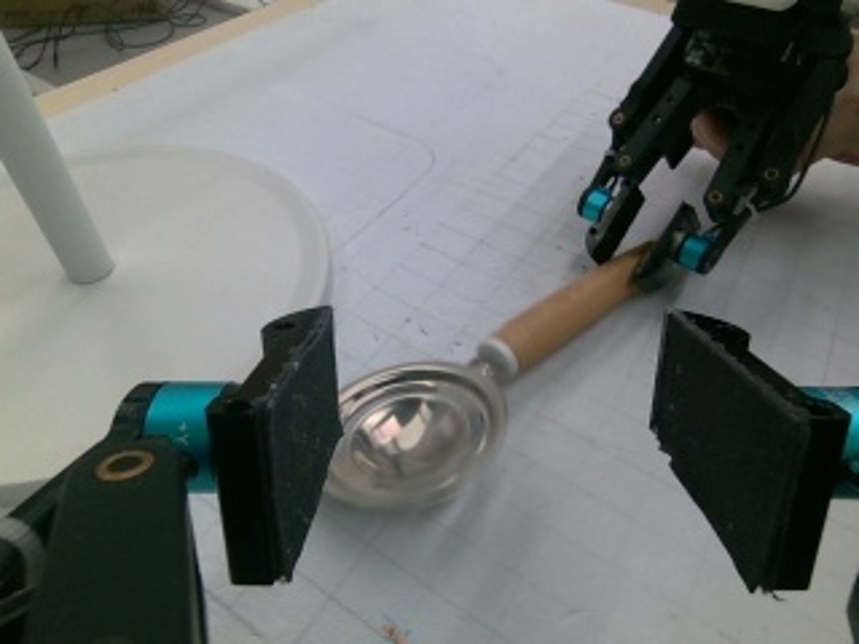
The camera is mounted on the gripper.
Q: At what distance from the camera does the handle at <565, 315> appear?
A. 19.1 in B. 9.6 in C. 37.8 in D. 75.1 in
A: B.
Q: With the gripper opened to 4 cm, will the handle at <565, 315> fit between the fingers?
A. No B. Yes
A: B.
